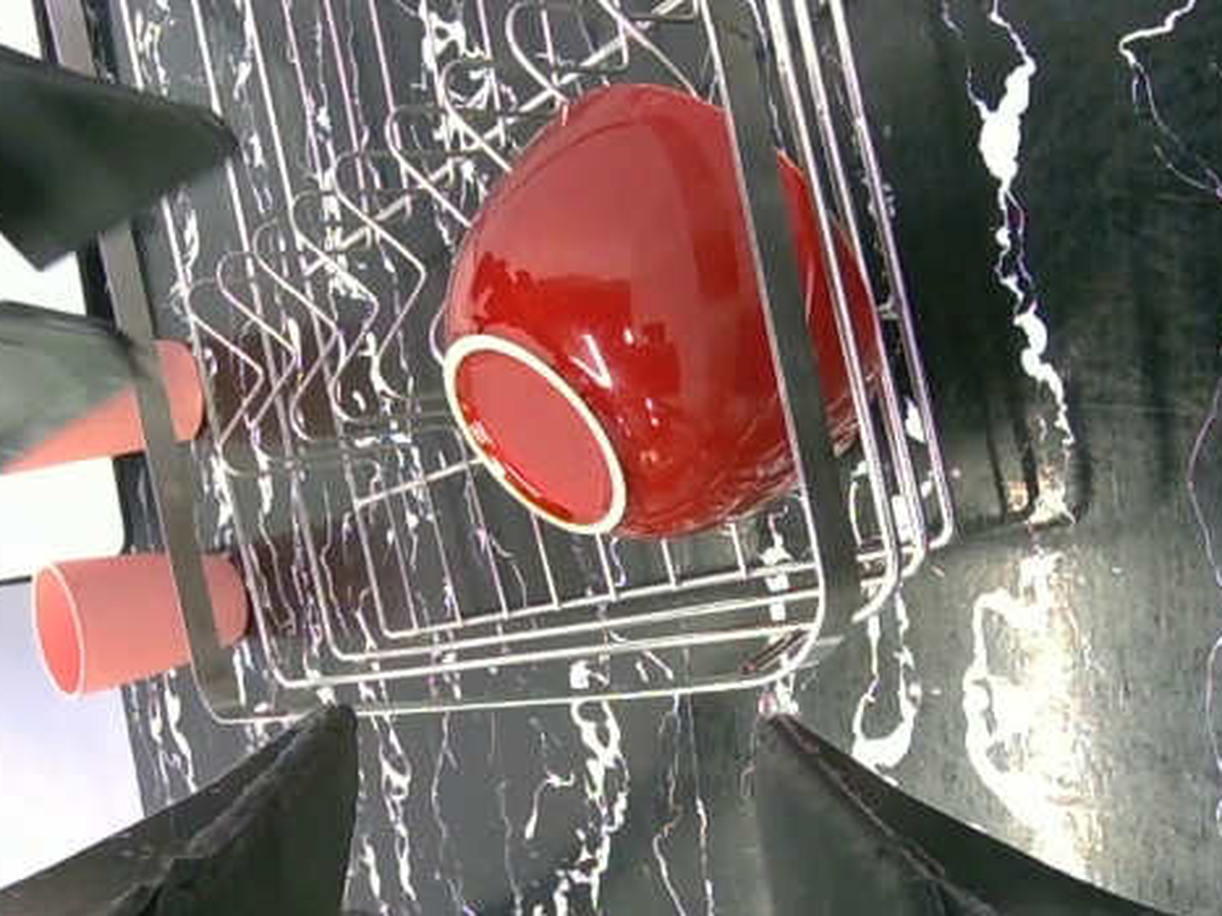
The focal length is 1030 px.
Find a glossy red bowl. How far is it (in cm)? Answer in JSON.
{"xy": [608, 370], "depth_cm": 21.8}
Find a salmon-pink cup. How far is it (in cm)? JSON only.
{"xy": [108, 613], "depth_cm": 55.7}
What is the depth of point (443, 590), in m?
0.480
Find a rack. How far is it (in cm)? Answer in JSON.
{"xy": [380, 87], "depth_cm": 44.8}
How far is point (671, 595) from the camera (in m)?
0.378
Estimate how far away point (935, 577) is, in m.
0.302
